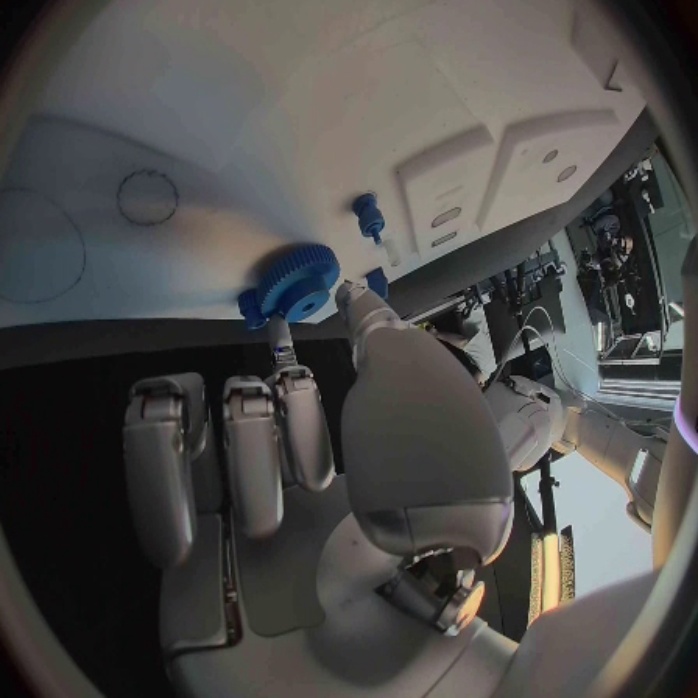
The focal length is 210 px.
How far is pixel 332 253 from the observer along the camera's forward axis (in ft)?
0.443

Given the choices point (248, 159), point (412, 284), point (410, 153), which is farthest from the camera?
point (412, 284)

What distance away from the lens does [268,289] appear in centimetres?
12.4

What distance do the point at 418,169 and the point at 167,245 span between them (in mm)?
123

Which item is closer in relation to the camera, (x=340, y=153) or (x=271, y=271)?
(x=340, y=153)

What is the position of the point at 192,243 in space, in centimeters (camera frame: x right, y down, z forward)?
(-7.4, -4.1, 7.8)

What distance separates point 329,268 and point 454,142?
0.313 feet

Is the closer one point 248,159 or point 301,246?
point 248,159

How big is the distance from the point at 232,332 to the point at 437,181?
0.768 ft

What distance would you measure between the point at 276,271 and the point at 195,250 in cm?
5.0

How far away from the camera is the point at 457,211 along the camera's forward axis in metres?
0.130

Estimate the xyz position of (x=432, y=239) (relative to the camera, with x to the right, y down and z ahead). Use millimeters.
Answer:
(71, -74, 161)

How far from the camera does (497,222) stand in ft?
0.560

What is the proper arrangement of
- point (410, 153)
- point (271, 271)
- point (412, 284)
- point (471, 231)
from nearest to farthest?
1. point (410, 153)
2. point (271, 271)
3. point (471, 231)
4. point (412, 284)

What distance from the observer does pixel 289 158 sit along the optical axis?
0.215 feet

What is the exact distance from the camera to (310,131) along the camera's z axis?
0.059m

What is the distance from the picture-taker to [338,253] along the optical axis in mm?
151

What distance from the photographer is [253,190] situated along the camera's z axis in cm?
7.2

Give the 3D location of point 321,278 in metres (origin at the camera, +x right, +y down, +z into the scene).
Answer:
(-0.018, -0.038, 0.138)

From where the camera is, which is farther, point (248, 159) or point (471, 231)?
point (471, 231)

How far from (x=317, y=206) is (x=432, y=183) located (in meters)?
0.062

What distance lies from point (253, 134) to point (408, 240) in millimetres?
149

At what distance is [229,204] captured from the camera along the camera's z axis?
72mm
